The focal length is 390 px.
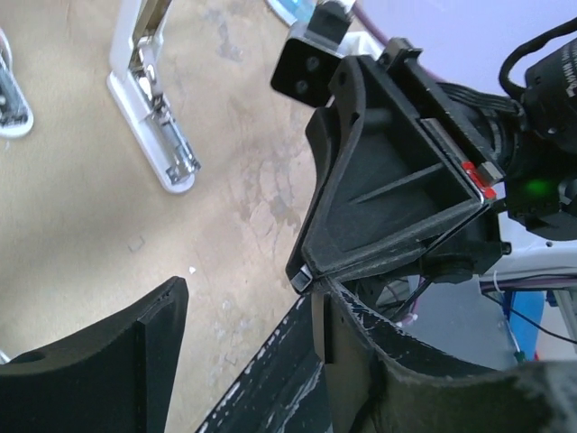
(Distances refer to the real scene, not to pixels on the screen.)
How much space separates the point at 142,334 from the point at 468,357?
0.68m

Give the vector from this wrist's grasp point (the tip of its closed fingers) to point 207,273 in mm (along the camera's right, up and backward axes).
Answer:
(-55, -22, -176)

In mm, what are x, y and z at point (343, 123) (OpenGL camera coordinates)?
(27, 47, -196)

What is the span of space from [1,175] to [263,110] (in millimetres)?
255

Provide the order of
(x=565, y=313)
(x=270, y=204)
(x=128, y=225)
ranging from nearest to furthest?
(x=128, y=225)
(x=270, y=204)
(x=565, y=313)

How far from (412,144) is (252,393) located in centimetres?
25.1

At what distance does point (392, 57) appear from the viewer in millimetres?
200

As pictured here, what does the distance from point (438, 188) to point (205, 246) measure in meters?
0.21

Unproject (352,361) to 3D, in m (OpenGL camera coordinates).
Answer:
(0.014, -0.032, -0.087)

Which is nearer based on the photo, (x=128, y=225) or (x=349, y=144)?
(x=349, y=144)

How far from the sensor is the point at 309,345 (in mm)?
389

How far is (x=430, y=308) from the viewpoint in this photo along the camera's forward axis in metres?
0.59

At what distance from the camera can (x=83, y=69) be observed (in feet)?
0.92

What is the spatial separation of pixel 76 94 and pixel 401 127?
9.03 inches

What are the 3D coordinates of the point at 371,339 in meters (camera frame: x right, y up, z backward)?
(0.018, -0.027, -0.086)

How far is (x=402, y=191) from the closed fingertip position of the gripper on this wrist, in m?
0.08

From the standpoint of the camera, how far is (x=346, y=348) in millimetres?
93

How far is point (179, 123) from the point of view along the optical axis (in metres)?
0.33

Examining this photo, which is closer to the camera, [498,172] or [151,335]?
[151,335]

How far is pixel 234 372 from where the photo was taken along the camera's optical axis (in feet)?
1.06

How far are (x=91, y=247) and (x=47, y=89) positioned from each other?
113 millimetres

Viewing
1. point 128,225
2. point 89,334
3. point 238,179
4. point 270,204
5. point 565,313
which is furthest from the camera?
point 565,313

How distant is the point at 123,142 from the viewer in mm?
293

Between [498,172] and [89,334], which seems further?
[498,172]

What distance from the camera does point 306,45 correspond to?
233mm

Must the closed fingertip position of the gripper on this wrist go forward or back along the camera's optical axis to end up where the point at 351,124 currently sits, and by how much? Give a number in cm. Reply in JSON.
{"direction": "forward", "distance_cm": 4.1}

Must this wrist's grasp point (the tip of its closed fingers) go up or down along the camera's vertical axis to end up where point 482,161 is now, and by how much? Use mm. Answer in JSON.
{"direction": "up", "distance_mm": 51}
